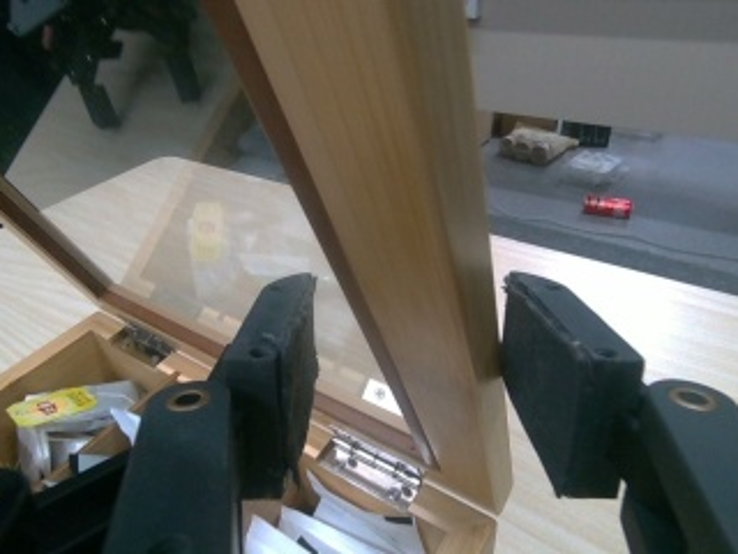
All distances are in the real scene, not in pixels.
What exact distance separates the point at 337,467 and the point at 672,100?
1.456 meters

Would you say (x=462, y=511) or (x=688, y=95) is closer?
(x=462, y=511)

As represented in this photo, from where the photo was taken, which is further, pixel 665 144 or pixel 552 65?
pixel 665 144

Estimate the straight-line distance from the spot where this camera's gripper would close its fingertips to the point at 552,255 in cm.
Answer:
32.7

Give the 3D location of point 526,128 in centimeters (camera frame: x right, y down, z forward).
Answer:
(64.2, -60.6, 204.5)

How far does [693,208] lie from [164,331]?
5.970 ft

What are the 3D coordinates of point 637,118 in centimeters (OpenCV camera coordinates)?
(72.6, -42.8, 135.7)

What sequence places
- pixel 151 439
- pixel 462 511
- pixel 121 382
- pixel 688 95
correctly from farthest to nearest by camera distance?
pixel 688 95
pixel 121 382
pixel 462 511
pixel 151 439

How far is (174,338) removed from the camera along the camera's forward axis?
24.4 cm

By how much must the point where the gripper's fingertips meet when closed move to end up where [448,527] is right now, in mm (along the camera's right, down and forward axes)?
(18, 75, 50)

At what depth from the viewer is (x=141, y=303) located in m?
0.254

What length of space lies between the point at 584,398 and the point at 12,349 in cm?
41.8

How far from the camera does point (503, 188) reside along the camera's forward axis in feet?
5.998

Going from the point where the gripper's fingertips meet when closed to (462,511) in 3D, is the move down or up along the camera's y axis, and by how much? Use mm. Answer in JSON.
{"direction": "down", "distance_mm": 71}

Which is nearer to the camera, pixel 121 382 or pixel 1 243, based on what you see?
pixel 121 382

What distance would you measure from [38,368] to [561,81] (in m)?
1.483

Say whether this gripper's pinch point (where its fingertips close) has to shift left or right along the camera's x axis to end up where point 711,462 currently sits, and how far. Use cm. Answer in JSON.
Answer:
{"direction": "right", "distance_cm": 3.0}

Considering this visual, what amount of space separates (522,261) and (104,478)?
1.230 ft

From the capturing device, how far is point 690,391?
0.067m

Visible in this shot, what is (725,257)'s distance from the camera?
1.426m

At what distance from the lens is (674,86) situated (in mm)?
1270

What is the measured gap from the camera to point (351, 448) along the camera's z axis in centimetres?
19.0

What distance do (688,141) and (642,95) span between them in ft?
2.938

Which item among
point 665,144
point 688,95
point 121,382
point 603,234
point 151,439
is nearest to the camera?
point 151,439

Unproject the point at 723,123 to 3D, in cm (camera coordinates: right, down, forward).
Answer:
(88.9, -38.6, 126.1)

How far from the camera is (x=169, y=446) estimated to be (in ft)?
0.197

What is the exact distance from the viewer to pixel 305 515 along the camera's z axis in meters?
0.191
